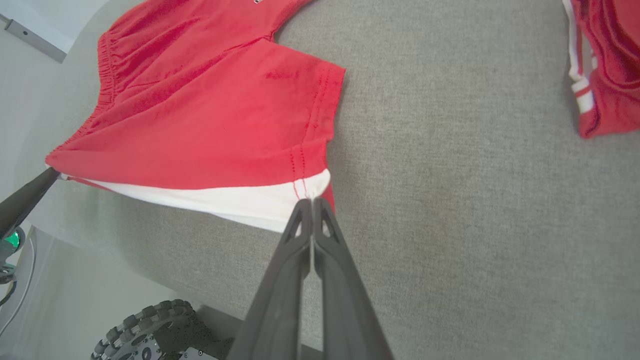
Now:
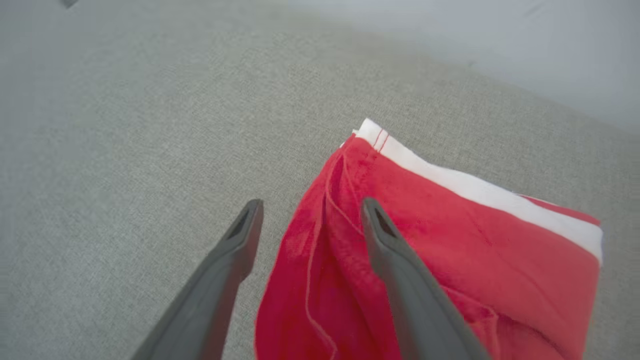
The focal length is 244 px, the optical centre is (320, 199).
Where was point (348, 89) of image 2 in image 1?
out of view
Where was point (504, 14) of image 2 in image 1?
out of view
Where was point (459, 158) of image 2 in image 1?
out of view
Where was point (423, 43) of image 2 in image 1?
out of view
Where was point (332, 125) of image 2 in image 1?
out of view
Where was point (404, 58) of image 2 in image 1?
out of view
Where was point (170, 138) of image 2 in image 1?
hidden
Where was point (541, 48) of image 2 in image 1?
out of view
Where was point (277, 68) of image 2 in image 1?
out of view
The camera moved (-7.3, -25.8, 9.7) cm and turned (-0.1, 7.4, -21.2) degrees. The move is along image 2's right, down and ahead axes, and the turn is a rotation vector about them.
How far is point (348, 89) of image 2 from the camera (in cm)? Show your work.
Same point in image 1: out of view, so can't triangulate
Depth ≈ 21.6 cm
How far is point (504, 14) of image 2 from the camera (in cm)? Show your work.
Same point in image 1: out of view, so can't triangulate
Depth ≈ 28.2 cm
